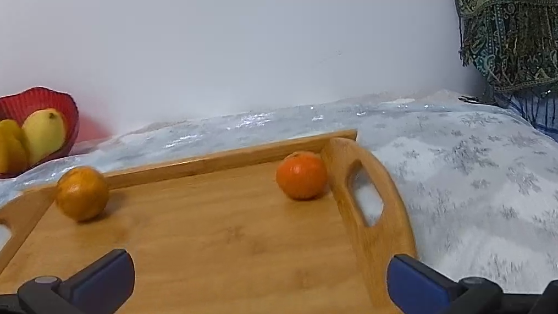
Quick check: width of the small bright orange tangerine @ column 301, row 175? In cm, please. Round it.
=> 4 centimeters or so.
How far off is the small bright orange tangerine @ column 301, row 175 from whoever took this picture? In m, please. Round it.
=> 0.33 meters, roughly.
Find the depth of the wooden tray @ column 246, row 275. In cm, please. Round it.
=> About 27 centimeters from the camera.
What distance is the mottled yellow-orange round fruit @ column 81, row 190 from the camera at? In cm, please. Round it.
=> About 35 centimeters from the camera.
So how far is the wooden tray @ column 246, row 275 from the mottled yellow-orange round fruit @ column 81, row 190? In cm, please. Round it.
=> Around 19 centimeters.
